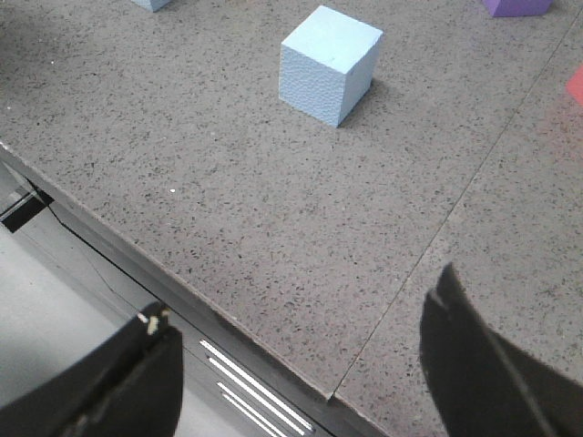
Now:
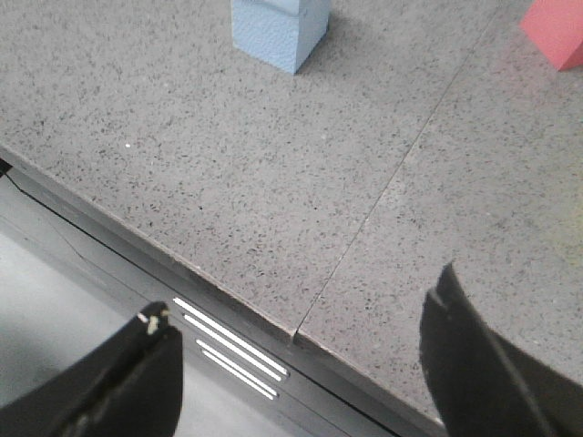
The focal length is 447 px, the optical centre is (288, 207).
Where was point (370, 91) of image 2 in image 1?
[413, 147]
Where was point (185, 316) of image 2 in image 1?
[210, 359]
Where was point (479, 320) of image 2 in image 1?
on the gripper
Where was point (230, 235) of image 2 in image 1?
[268, 286]
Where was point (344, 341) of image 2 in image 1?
[383, 410]
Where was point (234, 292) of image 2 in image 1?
[269, 347]
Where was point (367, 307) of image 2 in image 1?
[408, 373]
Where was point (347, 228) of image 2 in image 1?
[388, 286]
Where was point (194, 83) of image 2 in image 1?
[240, 132]
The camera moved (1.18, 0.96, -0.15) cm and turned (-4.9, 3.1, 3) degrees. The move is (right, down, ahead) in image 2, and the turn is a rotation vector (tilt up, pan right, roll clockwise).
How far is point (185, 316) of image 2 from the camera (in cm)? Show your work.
Match in image 1: (210, 359)
Lens distortion: small
Without the rotation = (210, 359) rotated by (4.9, -3.1, -3) degrees = (194, 323)
Disparity in x = 194 - 185 = 9 px, too small to triangulate
Depth by eye ≈ 59.9 cm
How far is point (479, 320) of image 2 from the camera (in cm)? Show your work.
Match in image 1: it moves with the camera, so can't triangulate
Depth by eye ≈ 9.7 cm
